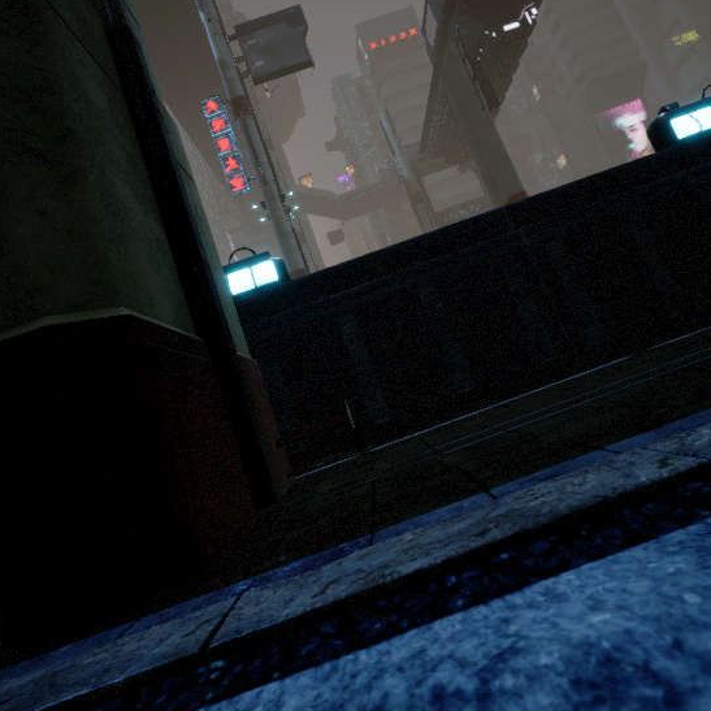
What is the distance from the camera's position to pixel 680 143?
181 inches

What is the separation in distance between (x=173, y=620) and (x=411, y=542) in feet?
2.37

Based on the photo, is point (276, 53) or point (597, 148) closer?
point (276, 53)

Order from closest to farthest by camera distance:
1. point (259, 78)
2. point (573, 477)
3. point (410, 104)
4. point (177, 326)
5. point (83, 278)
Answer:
point (573, 477) < point (83, 278) < point (177, 326) < point (259, 78) < point (410, 104)

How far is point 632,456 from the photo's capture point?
1.16 meters

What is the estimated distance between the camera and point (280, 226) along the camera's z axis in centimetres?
1859

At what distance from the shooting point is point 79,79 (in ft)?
7.19

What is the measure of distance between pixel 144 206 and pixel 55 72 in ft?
2.29

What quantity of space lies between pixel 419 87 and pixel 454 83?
48777 mm

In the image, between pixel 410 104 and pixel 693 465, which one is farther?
pixel 410 104

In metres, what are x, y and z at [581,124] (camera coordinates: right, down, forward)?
(34.34, -35.14, 61.40)

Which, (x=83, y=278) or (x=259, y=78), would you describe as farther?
(x=259, y=78)

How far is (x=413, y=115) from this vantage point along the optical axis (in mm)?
59942

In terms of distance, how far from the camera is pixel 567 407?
8.13 ft

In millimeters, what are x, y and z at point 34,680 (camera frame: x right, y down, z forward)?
(-853, 863, 1150)

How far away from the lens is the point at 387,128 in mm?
35758

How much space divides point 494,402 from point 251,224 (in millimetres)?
57783

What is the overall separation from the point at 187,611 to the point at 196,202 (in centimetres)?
335

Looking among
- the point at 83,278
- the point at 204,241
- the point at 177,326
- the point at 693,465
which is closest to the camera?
the point at 693,465

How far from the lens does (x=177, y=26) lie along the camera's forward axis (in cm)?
2829

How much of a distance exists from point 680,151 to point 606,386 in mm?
3716

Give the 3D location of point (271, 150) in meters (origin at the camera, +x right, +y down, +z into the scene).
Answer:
(-7.26, -17.85, 35.84)

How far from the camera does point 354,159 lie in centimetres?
6247
